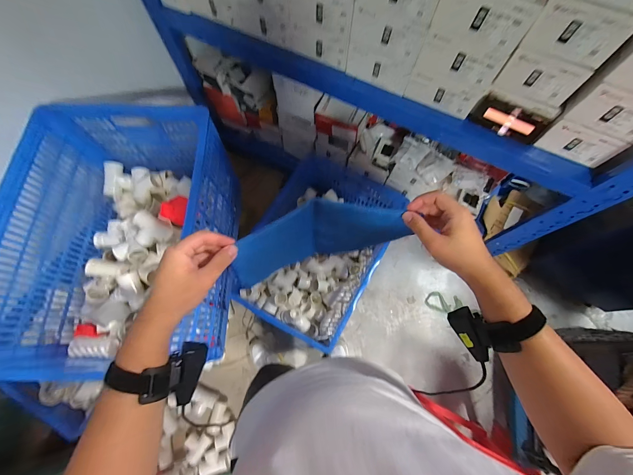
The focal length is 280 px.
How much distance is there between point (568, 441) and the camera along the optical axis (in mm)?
296

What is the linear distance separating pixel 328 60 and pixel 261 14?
0.688ft

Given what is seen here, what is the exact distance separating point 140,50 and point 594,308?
2.125m

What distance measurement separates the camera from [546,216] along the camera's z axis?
0.840m

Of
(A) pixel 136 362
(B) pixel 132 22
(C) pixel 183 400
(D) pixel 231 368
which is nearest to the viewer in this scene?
(A) pixel 136 362

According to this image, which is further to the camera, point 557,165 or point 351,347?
point 351,347

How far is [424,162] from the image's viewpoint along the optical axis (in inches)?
40.23

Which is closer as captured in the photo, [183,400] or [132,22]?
[183,400]

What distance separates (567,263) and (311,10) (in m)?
1.439

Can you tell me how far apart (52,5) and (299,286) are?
1181mm

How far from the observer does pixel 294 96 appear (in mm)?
1001

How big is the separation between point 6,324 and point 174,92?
94.7 centimetres

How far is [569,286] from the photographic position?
52.14 inches

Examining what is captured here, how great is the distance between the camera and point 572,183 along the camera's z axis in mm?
715

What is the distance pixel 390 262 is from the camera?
4.555ft

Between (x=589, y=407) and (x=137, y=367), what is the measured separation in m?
0.477

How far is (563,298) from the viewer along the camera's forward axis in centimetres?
137.9

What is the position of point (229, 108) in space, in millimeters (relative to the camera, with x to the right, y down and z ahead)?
(-375, -556, 1228)

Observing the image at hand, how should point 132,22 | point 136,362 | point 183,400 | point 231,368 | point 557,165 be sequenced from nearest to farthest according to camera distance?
point 136,362 < point 183,400 < point 557,165 < point 132,22 < point 231,368

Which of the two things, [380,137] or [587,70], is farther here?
[380,137]

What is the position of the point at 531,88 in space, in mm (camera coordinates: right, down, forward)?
(474, -328, 625)

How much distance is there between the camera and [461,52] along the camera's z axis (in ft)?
1.998

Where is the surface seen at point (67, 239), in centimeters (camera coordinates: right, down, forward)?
(-74.7, 0.7, 85.3)
